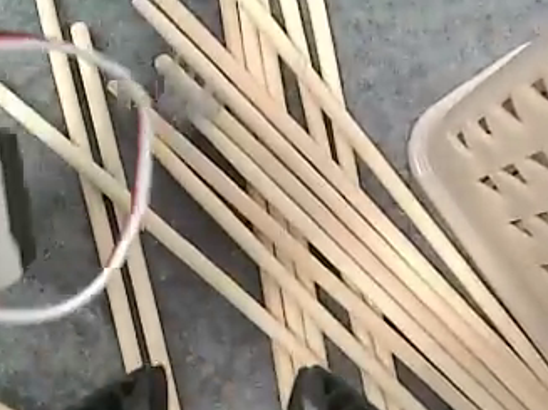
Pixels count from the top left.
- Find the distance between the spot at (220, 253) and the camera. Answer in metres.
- 0.245 metres, roughly.
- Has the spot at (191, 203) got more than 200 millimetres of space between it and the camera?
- Yes.
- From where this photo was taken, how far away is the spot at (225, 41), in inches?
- I'd estimate 10.0 inches.
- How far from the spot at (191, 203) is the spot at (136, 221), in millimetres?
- Just about 20 millimetres.
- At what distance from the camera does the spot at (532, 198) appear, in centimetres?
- I'd estimate 21.0 centimetres.
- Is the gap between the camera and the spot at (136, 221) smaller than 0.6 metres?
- Yes.
